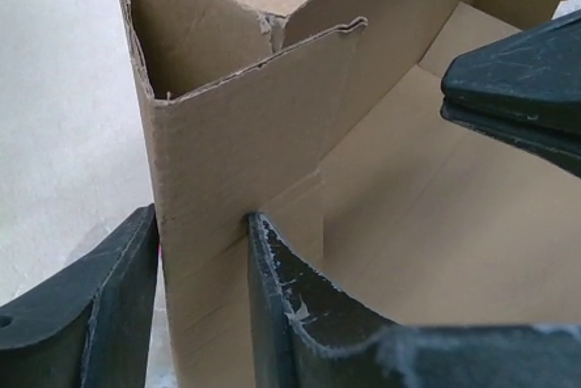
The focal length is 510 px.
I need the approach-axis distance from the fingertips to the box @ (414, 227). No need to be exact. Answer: 7cm more.
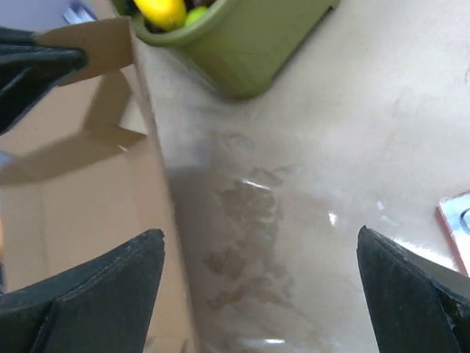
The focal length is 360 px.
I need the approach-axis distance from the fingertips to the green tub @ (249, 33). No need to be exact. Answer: 30cm more.
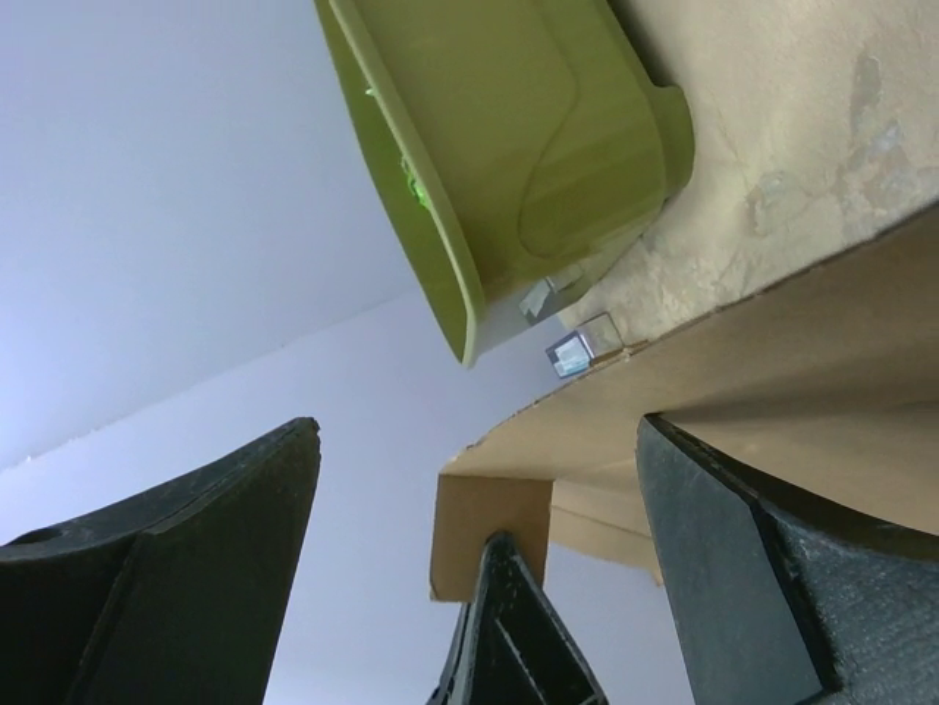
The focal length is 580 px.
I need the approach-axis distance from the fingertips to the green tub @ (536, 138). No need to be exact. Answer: 21cm more.
